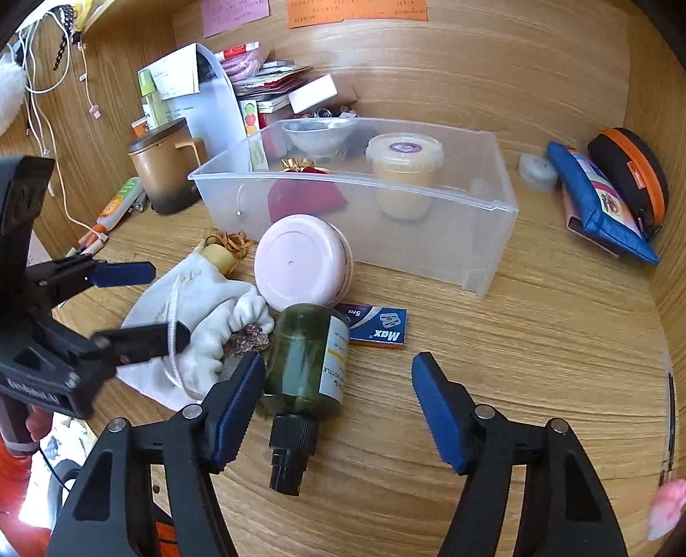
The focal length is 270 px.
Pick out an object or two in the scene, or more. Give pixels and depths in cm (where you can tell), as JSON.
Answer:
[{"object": "orange-trimmed case", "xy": [631, 176]}, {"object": "blue pouch", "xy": [604, 203]}, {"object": "dark green bottle", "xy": [308, 358], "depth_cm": 11.9}, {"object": "blue Max box", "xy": [377, 327], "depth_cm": 16.5}]

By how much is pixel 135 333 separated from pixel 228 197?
145 millimetres

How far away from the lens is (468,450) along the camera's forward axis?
0.060 m

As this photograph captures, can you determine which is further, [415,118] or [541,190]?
[415,118]

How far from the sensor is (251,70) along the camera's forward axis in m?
0.286

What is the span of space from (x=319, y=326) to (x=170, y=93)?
0.401 m

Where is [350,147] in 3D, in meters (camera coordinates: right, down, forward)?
(0.009, -0.156, 0.302)

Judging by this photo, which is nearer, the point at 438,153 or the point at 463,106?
the point at 438,153

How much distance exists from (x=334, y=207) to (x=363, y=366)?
10.4 cm

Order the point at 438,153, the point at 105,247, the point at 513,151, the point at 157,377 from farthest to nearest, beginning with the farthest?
1. the point at 513,151
2. the point at 105,247
3. the point at 438,153
4. the point at 157,377

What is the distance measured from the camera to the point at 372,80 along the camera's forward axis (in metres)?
0.329

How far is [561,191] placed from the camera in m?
0.286

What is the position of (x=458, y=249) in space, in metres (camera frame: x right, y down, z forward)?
(0.074, -0.019, 0.165)

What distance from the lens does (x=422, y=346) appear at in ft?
0.532

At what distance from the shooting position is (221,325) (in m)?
0.145

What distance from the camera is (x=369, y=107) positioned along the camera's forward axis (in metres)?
0.363

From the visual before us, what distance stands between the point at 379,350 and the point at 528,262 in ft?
0.523

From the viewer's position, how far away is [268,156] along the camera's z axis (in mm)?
304
